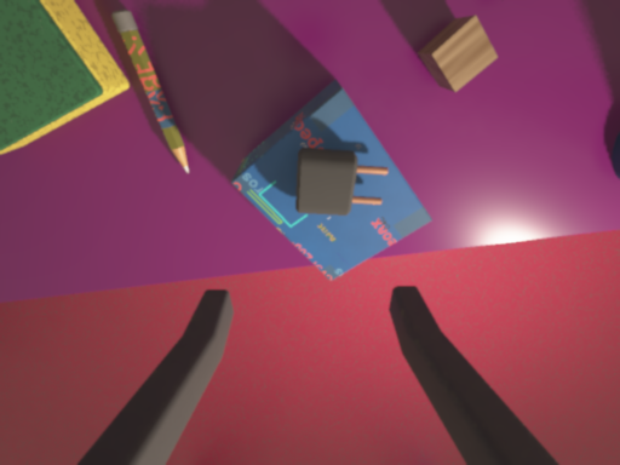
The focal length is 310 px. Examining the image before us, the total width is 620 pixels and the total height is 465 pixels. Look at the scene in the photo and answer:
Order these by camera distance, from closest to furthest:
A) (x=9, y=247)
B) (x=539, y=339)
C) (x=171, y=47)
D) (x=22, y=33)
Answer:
(x=22, y=33)
(x=171, y=47)
(x=9, y=247)
(x=539, y=339)

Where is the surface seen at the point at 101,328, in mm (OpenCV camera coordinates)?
(-897, 413, 1316)

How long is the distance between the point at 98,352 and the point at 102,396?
0.369 metres

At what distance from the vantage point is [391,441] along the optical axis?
1.845 meters

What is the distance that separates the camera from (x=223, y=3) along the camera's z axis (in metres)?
0.178

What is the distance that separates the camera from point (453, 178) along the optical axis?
0.235 metres

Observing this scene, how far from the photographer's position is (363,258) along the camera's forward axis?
0.716 feet

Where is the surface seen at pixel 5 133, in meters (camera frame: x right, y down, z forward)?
(-0.180, -0.058, 0.181)

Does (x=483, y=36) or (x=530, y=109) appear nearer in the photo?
(x=483, y=36)

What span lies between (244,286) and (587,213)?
42.53 inches

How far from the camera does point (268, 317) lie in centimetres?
128.3

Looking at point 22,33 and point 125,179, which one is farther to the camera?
point 125,179

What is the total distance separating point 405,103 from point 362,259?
0.110 m

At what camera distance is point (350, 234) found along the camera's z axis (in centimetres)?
20.7

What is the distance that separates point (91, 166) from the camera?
0.752 ft

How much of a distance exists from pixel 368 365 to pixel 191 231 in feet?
4.595

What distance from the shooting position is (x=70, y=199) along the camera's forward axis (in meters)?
0.244
